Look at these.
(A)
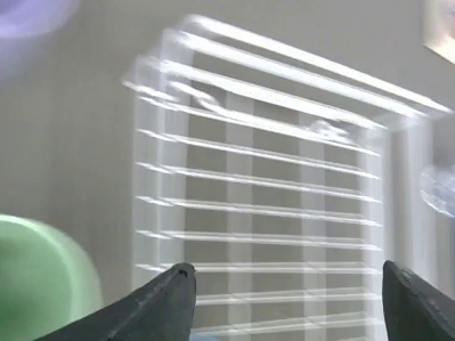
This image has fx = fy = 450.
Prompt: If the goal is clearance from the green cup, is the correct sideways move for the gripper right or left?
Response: right

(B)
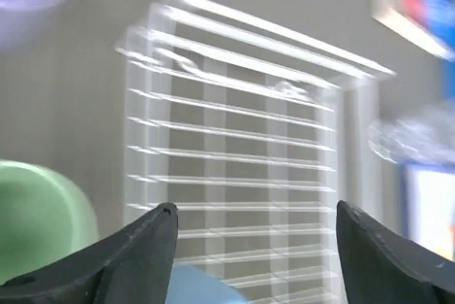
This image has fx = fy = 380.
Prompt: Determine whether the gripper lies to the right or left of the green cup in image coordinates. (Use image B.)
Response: right

